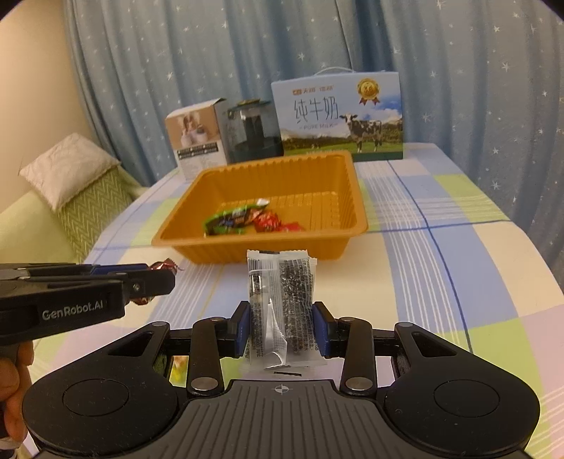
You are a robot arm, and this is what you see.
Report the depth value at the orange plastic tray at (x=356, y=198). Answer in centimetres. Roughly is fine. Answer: roughly 31 cm
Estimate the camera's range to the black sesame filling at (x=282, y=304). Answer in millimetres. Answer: roughly 139 mm
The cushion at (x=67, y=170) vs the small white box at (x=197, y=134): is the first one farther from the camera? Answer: yes
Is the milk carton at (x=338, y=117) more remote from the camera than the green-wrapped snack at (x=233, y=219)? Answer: yes
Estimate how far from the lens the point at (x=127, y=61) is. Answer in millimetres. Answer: roughly 891 mm
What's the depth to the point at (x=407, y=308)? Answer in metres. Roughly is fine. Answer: roughly 0.25 m
